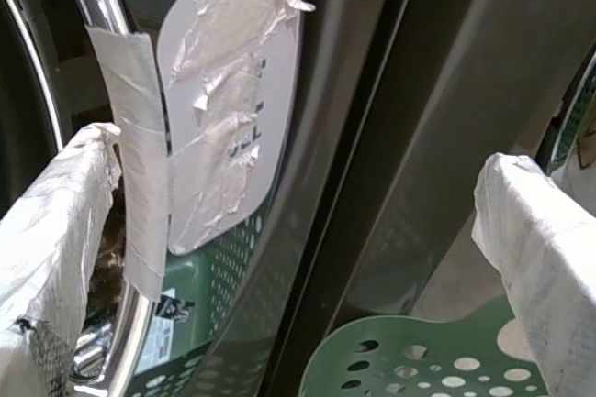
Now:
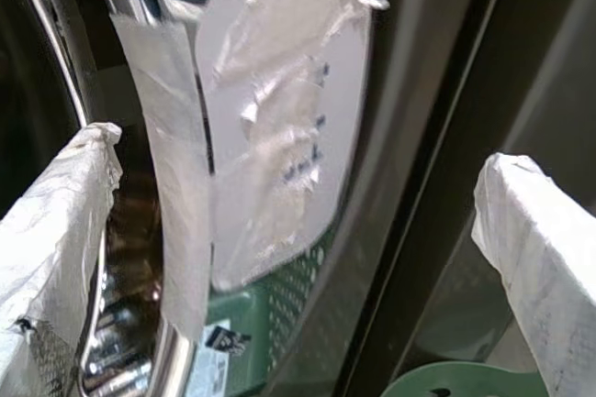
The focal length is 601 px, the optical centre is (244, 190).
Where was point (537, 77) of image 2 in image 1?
[450, 54]
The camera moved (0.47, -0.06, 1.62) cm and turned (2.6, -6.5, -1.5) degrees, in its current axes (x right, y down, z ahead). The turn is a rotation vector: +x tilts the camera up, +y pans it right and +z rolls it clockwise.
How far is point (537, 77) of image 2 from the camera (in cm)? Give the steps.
Match in image 1: (450, 54)
Lens distortion: small
Without the rotation = (450, 54) rotated by (-2.6, 6.5, 1.5) degrees = (531, 83)
Shift in x = 531 - 537 = -6 px, too small to triangulate
Depth by eye: about 22.5 cm
